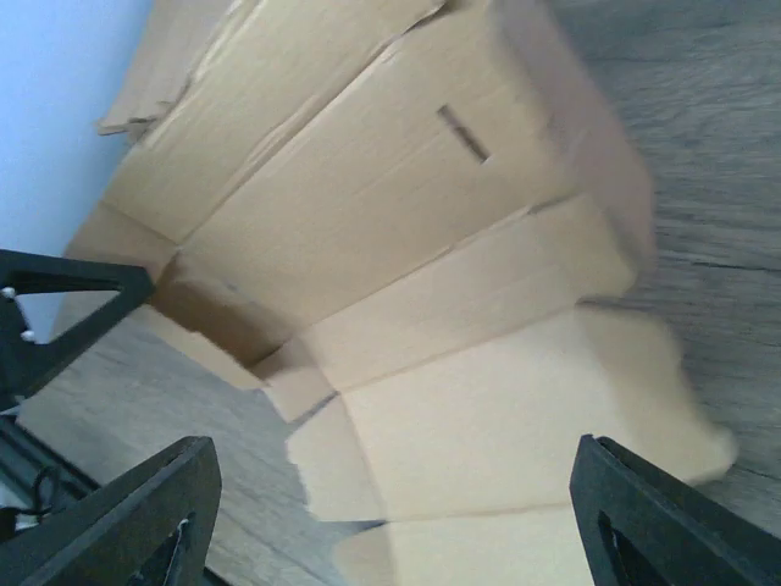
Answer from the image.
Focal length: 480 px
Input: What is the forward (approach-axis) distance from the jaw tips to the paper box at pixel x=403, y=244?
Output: 6.3 in
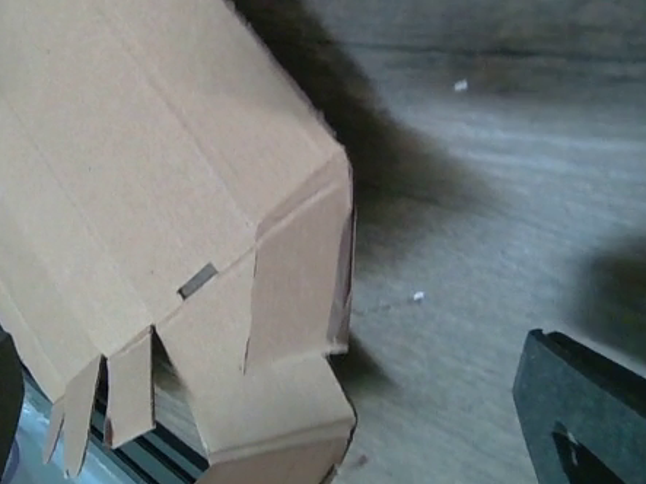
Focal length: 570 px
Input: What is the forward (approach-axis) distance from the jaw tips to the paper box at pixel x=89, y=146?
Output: 4.4 in
